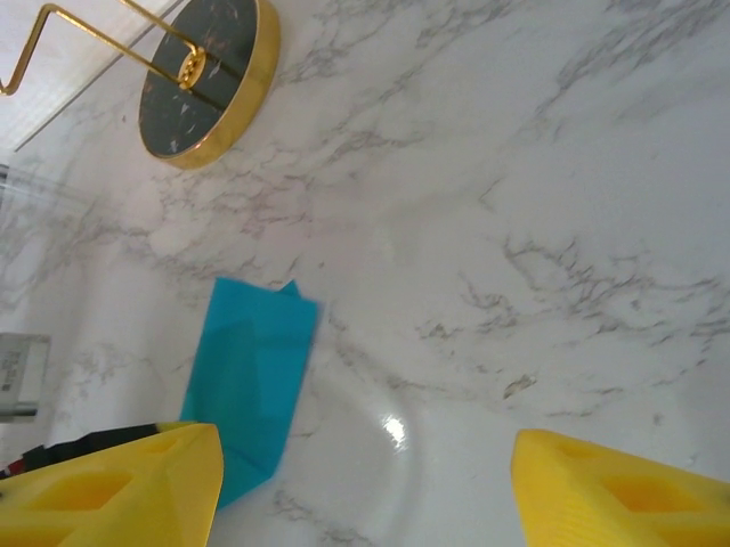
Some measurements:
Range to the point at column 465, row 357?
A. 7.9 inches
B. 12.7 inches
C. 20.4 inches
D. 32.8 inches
A
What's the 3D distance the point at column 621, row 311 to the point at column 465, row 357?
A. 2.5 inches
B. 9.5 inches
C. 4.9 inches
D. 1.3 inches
A
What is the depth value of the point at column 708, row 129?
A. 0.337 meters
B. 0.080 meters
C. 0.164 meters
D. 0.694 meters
C
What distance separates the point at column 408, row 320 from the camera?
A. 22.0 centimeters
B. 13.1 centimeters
A
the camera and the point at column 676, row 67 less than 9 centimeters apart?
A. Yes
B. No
B
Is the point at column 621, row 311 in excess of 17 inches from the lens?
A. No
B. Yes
A
